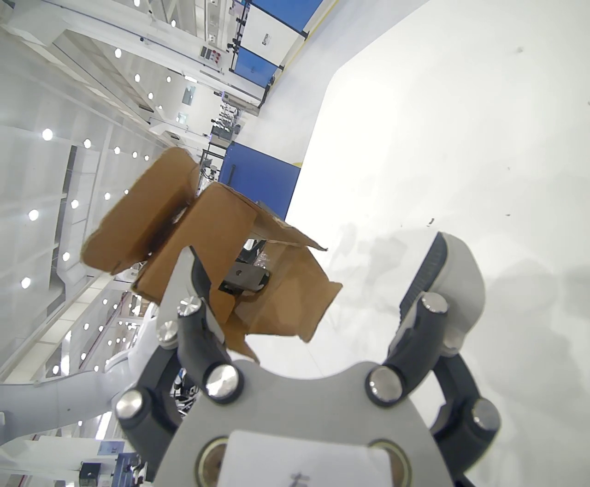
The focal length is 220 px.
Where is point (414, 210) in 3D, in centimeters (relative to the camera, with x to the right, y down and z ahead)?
(14.8, -3.5, 29.3)

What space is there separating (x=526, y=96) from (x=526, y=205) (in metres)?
0.12

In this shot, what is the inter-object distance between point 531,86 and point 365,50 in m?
0.45

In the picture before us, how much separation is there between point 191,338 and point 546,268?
25.0 cm

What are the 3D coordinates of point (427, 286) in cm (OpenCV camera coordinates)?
(4.5, 1.8, 8.0)

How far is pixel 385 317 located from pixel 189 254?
0.854ft

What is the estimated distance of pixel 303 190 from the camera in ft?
2.06

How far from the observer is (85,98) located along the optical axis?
4.32 meters

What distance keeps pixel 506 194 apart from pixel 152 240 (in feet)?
0.98

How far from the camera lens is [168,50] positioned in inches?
160.28

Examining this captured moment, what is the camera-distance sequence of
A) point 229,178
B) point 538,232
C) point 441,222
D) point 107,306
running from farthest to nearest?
point 107,306 → point 229,178 → point 441,222 → point 538,232

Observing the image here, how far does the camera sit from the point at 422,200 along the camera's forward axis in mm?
284

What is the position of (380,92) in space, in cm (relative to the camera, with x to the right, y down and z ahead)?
(15.4, -28.0, 42.5)

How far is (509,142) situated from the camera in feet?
0.70

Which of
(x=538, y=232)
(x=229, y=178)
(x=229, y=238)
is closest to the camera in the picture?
(x=229, y=238)

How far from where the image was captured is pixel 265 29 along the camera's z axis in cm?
392.0

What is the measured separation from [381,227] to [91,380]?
62.0cm

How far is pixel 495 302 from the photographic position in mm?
194

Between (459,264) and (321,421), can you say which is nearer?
(321,421)

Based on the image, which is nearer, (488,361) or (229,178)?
(488,361)

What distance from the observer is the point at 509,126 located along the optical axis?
21.6cm

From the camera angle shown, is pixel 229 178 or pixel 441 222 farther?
pixel 229 178

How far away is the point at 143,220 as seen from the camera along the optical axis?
0.12 metres
